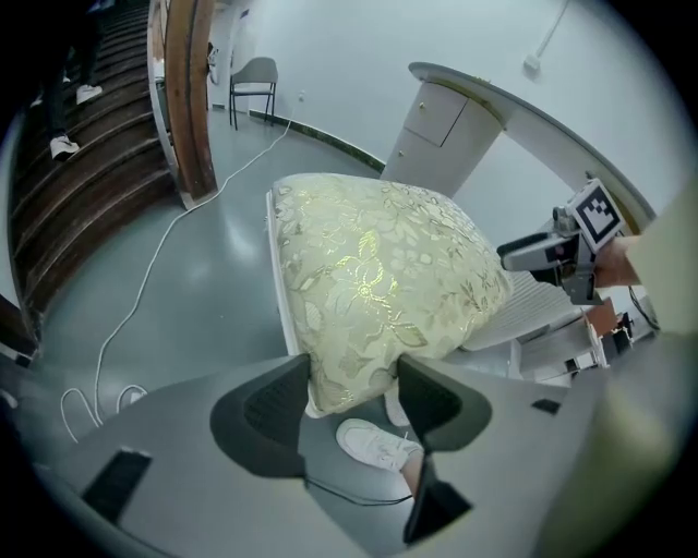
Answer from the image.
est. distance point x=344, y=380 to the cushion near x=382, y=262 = 9 centimeters
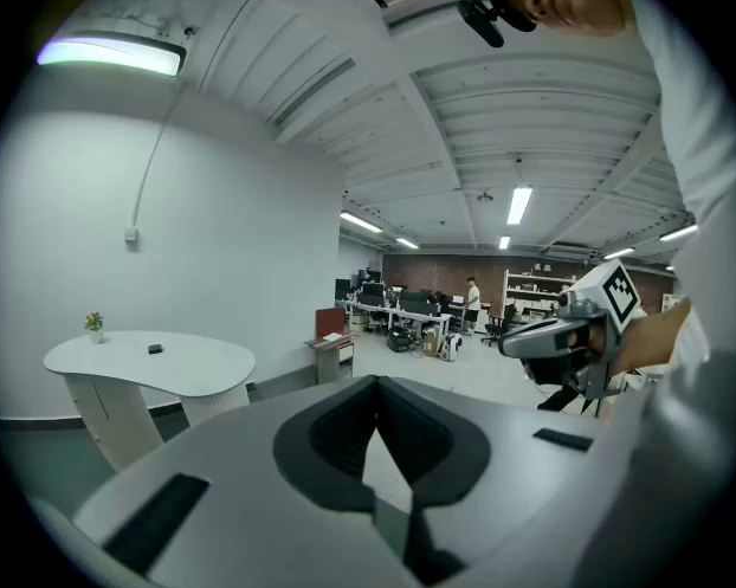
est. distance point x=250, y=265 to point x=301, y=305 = 65 centimeters
